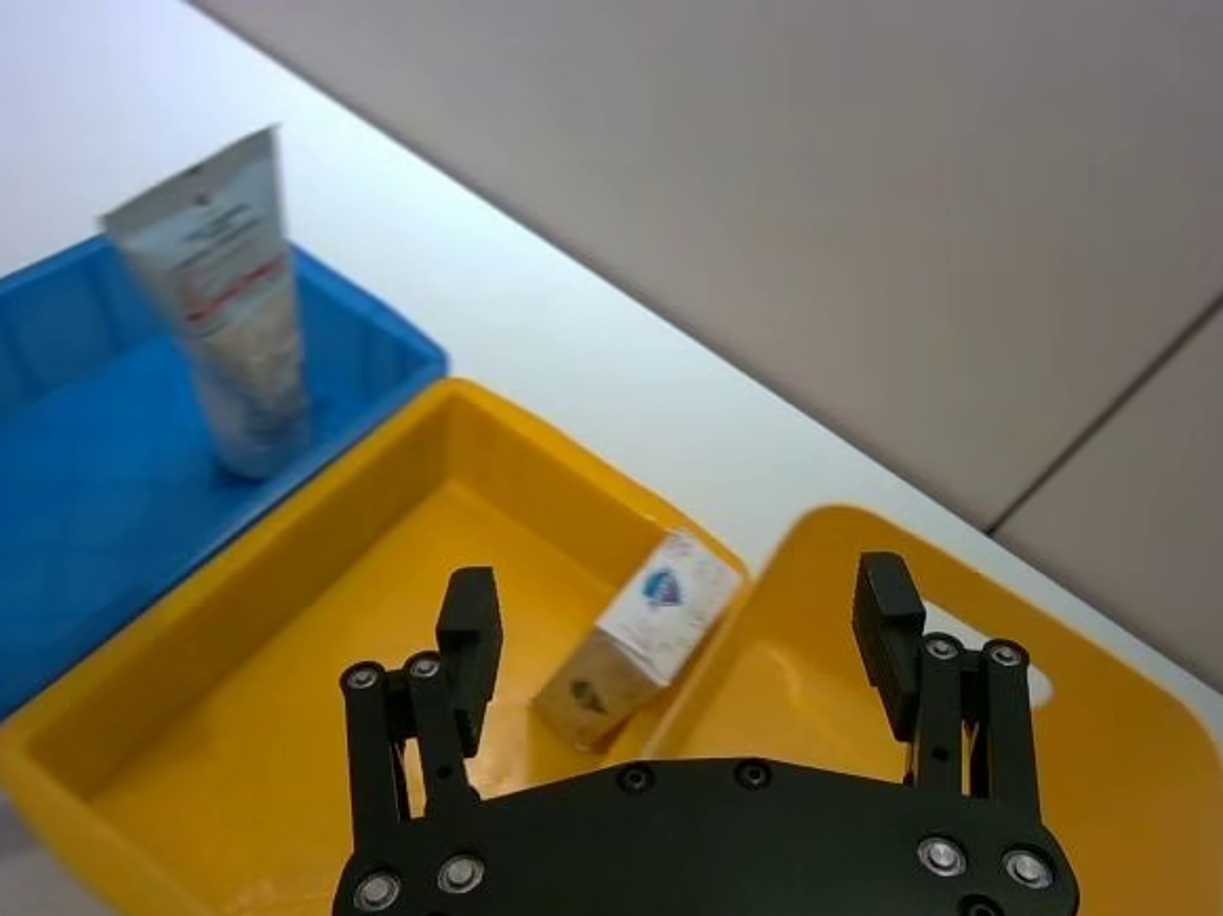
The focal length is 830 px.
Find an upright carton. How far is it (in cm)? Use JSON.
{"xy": [636, 645], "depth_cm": 29.7}
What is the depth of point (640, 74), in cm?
47.0
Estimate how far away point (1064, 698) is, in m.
0.357
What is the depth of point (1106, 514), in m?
0.462
